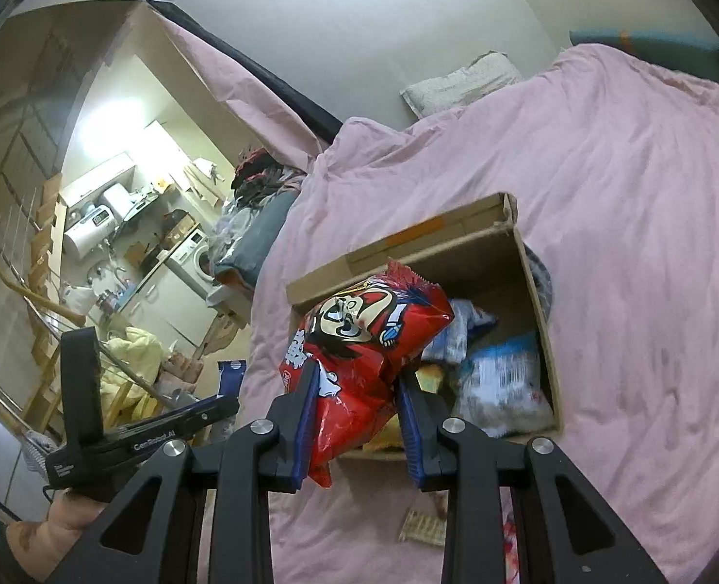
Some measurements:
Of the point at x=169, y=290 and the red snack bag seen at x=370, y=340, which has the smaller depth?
the red snack bag seen at x=370, y=340

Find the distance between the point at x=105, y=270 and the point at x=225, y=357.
~1.599 m

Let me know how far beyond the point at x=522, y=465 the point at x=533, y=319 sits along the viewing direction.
~0.221 m

